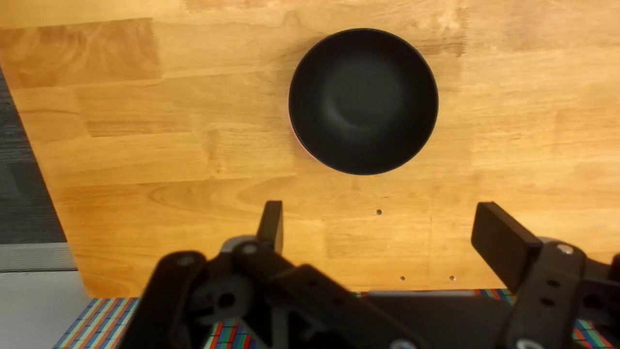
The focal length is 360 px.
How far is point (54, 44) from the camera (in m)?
0.484
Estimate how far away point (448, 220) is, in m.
0.552
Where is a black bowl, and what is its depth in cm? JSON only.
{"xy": [363, 101], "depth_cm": 47.8}
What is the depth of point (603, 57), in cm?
45.4
